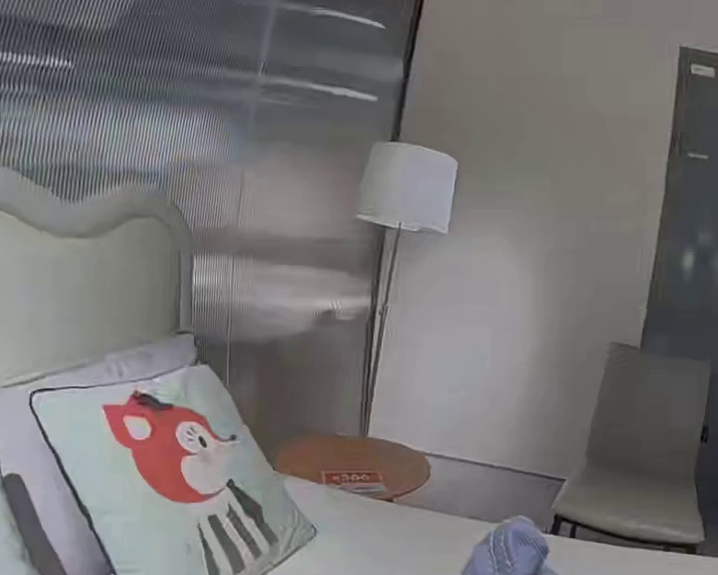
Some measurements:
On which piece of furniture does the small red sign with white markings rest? On the round wooden table
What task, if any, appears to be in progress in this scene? No clear task is evident
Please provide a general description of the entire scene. The photo shows a tilted view of a bedroom-like space containing a bed with a pale, curved headboard, white bedding and a cushion decorated with a red cartoon animal. Beside the bed are a round wooden table and a floor lamp with a white shade, set near a ribbed, reflective panel and a plain pale wall. A light-coloured chair stands at the right near a dark door-like panel, and a bluish fabric-like item is visible at the bottom edge.
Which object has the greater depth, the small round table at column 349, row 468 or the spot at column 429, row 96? The spot at column 429, row 96
